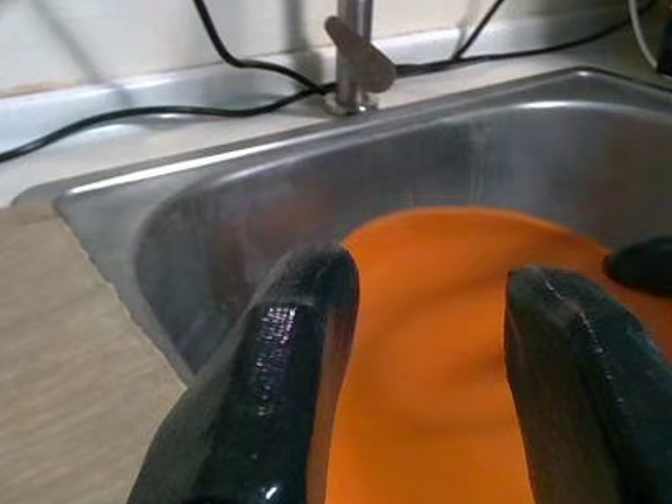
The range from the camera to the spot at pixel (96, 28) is 45.6 cm.
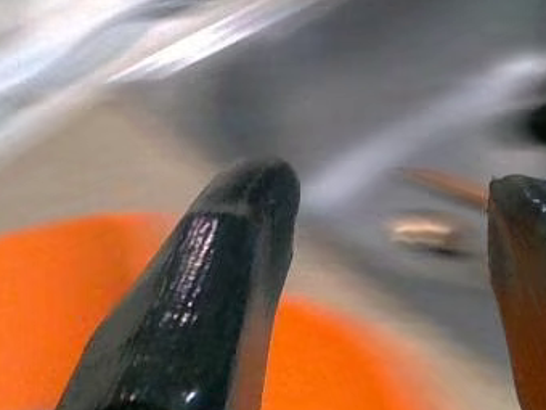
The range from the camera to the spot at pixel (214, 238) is 7.3 cm.
